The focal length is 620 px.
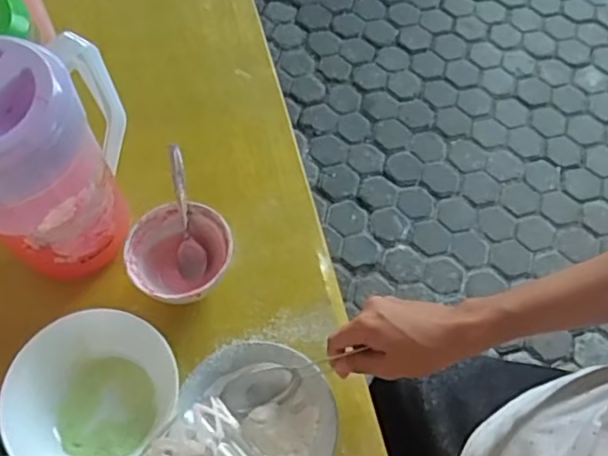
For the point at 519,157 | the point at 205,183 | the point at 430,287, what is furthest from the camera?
the point at 519,157

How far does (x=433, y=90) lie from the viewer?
5.525ft

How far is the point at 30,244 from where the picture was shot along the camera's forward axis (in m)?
0.531

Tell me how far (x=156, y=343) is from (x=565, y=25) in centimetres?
165.8

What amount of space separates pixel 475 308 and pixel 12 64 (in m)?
0.389

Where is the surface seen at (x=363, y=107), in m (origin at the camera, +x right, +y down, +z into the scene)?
(0.158, -0.323, 1.644)

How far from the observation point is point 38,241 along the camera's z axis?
528mm

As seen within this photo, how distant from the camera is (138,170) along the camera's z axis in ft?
2.363

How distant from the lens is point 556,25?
177.7cm

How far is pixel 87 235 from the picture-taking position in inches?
21.85

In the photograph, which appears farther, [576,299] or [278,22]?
[278,22]

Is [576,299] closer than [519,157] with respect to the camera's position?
Yes

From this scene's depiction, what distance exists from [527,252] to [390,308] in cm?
108.8

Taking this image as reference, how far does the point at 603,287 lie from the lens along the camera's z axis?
1.415ft

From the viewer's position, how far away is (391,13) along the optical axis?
5.887 ft

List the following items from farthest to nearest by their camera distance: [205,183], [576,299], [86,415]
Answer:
[205,183] → [86,415] → [576,299]

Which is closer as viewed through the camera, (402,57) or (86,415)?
(86,415)

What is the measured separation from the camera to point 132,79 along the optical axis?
28.22 inches

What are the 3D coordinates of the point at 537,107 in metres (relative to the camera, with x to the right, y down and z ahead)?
(0.635, -0.329, 1.665)

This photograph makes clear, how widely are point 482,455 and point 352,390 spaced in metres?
0.126

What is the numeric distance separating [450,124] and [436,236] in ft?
1.097

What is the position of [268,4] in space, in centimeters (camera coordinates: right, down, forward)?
(-10.2, -65.1, 178.2)

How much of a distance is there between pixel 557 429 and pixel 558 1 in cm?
172.2
